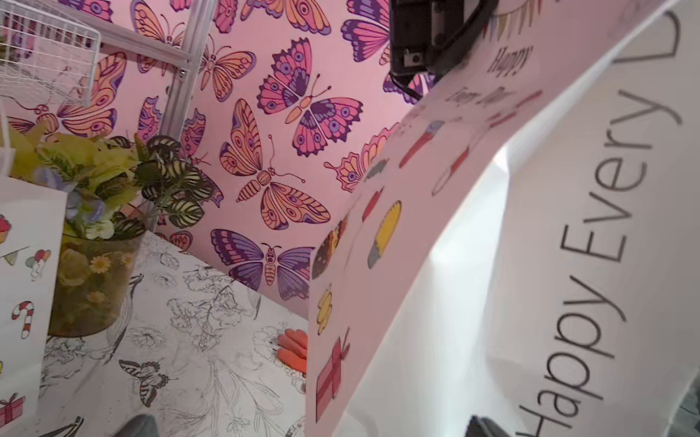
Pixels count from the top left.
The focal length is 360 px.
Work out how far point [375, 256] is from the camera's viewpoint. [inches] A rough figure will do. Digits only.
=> 7
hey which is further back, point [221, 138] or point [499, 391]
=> point [221, 138]
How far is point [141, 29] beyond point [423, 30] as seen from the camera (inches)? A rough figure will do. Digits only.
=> 13
